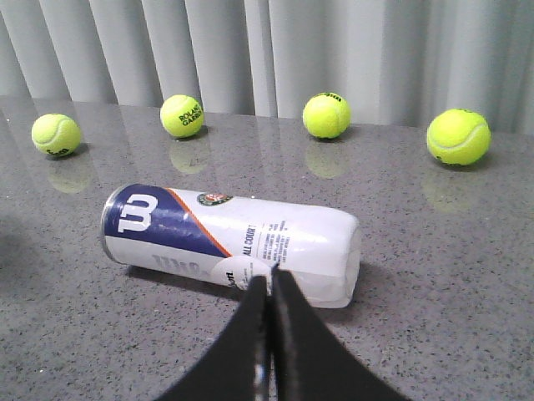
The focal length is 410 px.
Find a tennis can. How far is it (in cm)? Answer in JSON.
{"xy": [219, 238], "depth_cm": 30.6}
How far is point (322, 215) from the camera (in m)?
0.301
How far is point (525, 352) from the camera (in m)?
0.269
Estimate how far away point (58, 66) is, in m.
0.966
